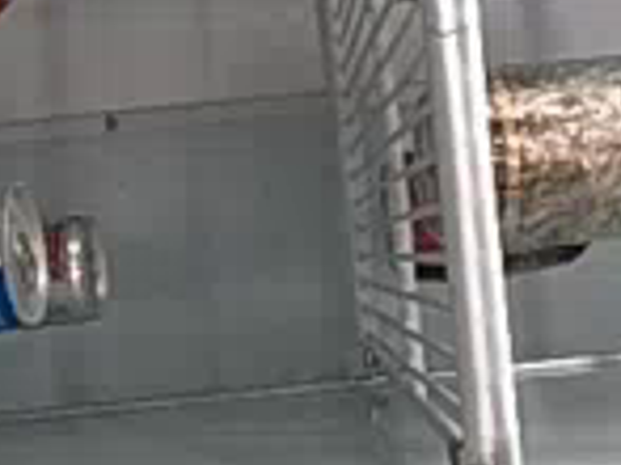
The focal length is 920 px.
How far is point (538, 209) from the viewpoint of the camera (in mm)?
315

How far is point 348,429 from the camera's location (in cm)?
44.5

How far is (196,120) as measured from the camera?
1.980 ft

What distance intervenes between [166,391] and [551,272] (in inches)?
10.58

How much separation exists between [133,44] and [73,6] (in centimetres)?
4.6

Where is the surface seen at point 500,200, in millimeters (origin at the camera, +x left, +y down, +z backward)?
(-64, -10, -313)

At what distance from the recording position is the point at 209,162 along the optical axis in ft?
1.984

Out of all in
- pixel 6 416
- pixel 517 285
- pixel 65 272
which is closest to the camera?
pixel 65 272

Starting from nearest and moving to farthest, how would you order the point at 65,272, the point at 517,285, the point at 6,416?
1. the point at 65,272
2. the point at 6,416
3. the point at 517,285

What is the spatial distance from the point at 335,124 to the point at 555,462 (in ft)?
1.039

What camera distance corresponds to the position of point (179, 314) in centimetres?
60.0

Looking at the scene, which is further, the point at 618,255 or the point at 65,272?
the point at 618,255

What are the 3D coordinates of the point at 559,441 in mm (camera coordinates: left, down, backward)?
(-100, 84, -368)

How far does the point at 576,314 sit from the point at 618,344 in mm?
35

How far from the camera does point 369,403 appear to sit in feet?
1.692

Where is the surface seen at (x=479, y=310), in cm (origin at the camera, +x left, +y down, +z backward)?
(-4.7, 2.2, -25.7)

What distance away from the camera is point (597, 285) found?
2.044ft

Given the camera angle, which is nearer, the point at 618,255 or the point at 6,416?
the point at 6,416

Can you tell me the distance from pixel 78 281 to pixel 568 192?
0.231m

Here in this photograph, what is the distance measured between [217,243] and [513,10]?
0.243 meters

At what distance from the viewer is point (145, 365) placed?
0.598 m

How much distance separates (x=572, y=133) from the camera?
309mm

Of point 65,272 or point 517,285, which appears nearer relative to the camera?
point 65,272
